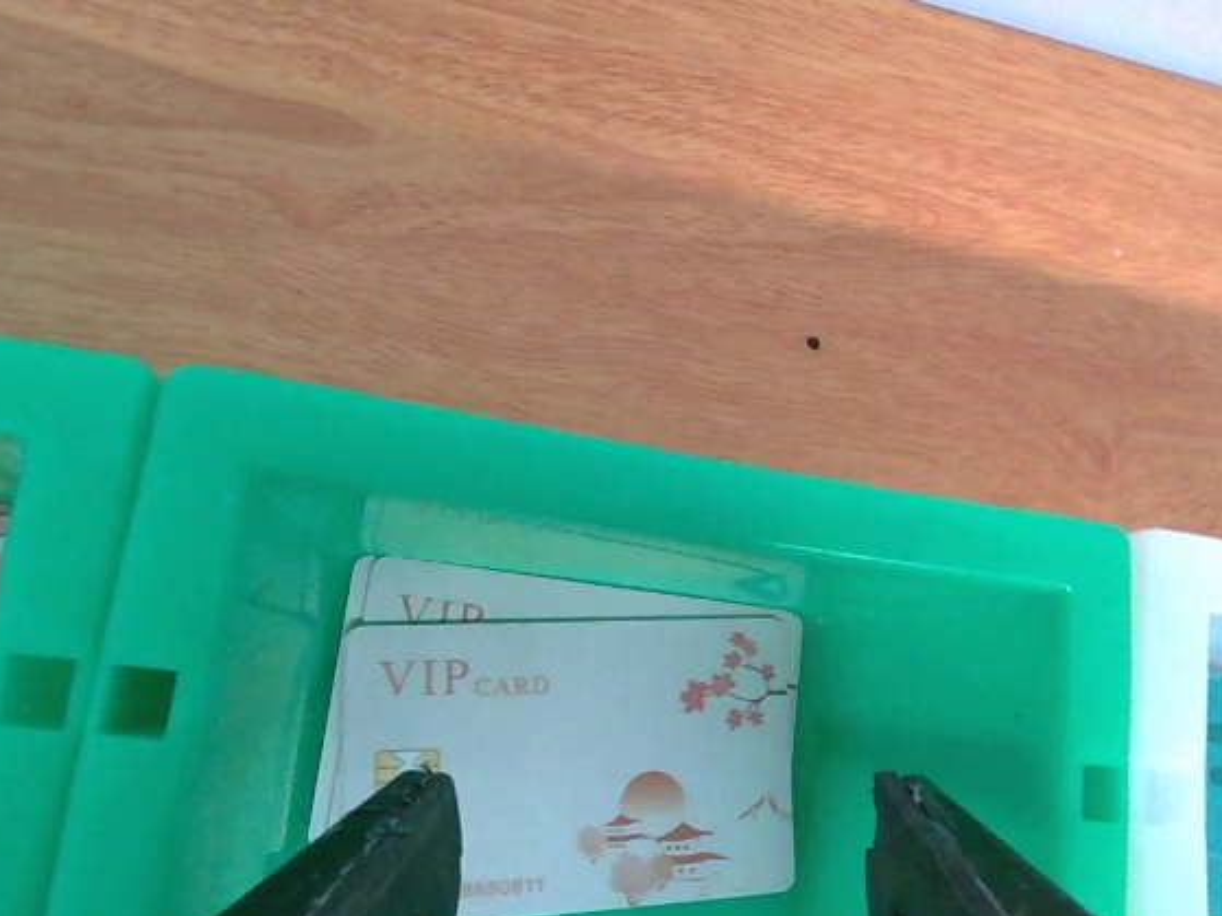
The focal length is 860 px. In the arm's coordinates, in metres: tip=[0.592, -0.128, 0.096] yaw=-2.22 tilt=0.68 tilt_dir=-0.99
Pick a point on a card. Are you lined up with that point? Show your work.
Card: at (613, 753)
Where the gripper would land if lowered vertically: (568, 761)
Offset right in the image ~ 0.009 m
Offset up in the image ~ 0.002 m
Image right, in the arm's axes = (cos(yaw), sin(yaw)) = (cos(-2.22), sin(-2.22)) = (-0.605, -0.797)
Image up, in the arm's axes = (-sin(yaw), cos(yaw)) = (0.797, -0.605)
Move = offset right * image right + offset up * image up = 0.009 * (-0.605, -0.797) + 0.002 * (0.797, -0.605) = (-0.004, -0.008) m
Target = tip + move = (0.592, -0.128) + (-0.004, -0.008) = (0.588, -0.136) m
Distance to move = sqrt((-0.004)**2 + (-0.008)**2) = 0.009 m
Lined up (within 0.02 m)? 0.009 < 0.02, so yes
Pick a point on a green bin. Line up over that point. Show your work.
Green bin: at (967, 628)
Where the gripper would land if lowered vertically: (568, 761)
Offset right in the image ~ 0.051 m
Offset up in the image ~ 0.024 m
Image right, in the arm's axes = (cos(yaw), sin(yaw)) = (cos(-2.22), sin(-2.22)) = (-0.605, -0.797)
Image up, in the arm's axes = (-sin(yaw), cos(yaw)) = (0.797, -0.605)
Move = offset right * image right + offset up * image up = 0.051 * (-0.605, -0.797) + 0.024 * (0.797, -0.605) = (-0.012, -0.055) m
Target = tip + move = (0.592, -0.128) + (-0.012, -0.055) = (0.580, -0.183) m
Distance to move = sqrt((-0.012)**2 + (-0.055)**2) = 0.056 m
Lined up to begin with (within 0.02 m)? 0.056 >= 0.02, so no
